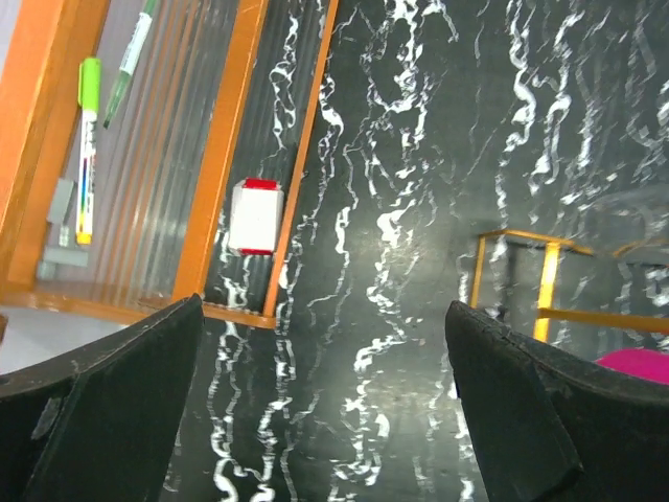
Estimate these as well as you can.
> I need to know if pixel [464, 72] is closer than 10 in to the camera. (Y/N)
N.
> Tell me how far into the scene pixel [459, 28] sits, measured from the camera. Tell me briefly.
18.4 in from the camera.
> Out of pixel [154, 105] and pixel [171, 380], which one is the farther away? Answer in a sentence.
Pixel [154, 105] lies farther out.
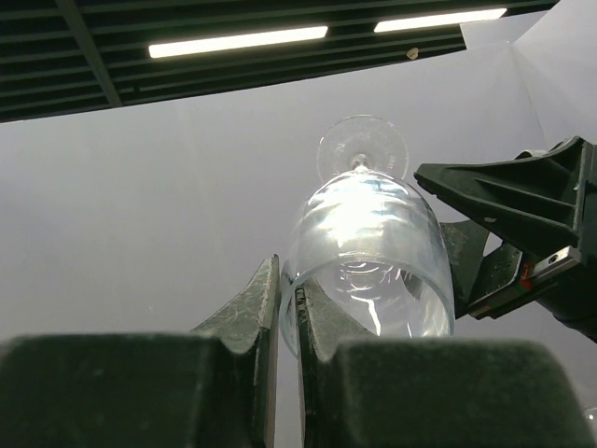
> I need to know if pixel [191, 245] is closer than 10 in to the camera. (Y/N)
N.
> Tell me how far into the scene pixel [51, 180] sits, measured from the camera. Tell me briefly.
25.2 in from the camera.
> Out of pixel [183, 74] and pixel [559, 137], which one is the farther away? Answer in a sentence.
Pixel [183, 74] lies farther out.
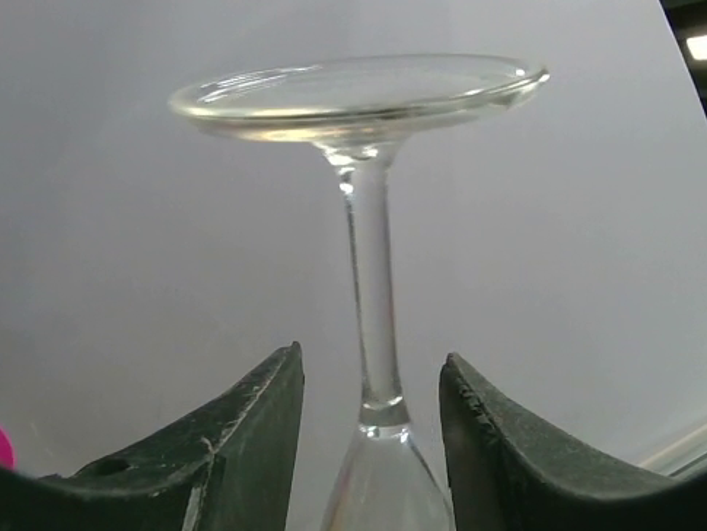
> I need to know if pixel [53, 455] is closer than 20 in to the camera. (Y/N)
N.
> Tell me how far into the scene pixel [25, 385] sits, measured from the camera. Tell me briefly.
28.2 in from the camera.
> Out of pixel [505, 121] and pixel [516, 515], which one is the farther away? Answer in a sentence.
Pixel [505, 121] lies farther out.
